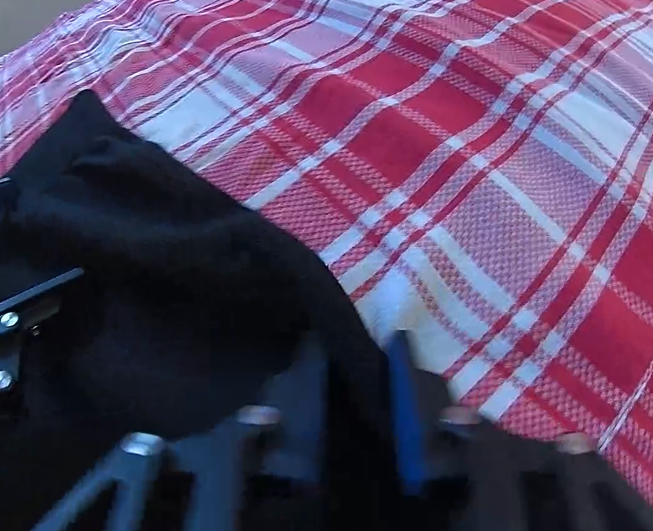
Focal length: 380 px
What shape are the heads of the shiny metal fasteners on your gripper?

The fastener heads are round.

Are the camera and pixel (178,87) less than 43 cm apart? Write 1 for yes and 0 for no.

1

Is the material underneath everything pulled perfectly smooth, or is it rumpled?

Somewhat rumpled

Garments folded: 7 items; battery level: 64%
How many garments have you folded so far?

7 items

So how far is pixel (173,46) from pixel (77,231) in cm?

17.3 cm

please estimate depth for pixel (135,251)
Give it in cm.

14.3 cm

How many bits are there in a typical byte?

Eight bits

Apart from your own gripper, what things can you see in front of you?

I can see a piece of black fabric and a red and white plaid cloth.

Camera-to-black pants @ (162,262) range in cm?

14.1 cm

